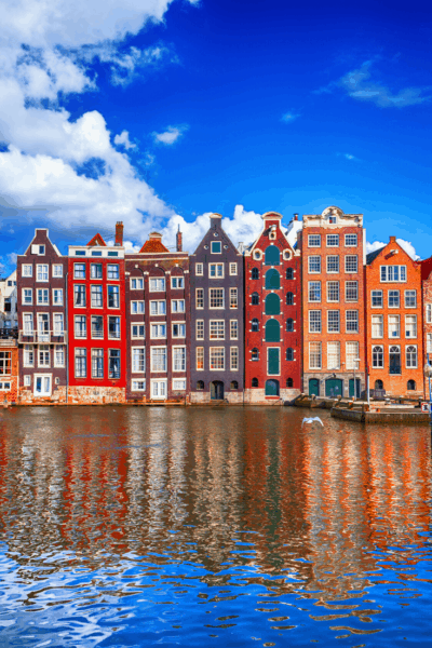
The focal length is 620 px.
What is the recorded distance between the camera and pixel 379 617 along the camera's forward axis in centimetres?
1195

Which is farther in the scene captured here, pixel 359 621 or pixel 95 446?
pixel 95 446

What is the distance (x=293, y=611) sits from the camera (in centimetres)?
1225

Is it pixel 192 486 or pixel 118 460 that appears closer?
pixel 192 486

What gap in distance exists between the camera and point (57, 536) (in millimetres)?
17391

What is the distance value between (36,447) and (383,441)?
22.3 metres

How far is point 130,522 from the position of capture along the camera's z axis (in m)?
18.9

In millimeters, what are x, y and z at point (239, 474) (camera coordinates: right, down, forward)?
(1031, 6689, 27422)

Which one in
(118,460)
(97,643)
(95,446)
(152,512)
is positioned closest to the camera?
(97,643)

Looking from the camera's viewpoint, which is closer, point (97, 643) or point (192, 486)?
point (97, 643)

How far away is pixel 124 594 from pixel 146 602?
0.62 m

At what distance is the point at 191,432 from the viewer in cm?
4631

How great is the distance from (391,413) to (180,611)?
45355mm

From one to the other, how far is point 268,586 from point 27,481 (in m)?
15.0

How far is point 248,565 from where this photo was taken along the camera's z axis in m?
15.0

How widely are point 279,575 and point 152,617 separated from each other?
3.50 metres

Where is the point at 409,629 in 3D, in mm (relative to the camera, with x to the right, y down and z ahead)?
(3614, 5688, 11516)

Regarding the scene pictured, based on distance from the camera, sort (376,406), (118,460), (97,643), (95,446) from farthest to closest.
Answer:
(376,406), (95,446), (118,460), (97,643)

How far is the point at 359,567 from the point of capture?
14.8 meters

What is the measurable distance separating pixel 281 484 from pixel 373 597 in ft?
40.5

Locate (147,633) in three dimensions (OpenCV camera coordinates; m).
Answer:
(-1.27, 5.72, 11.41)

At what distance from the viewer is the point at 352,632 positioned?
11.4 metres

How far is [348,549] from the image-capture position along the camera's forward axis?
636 inches
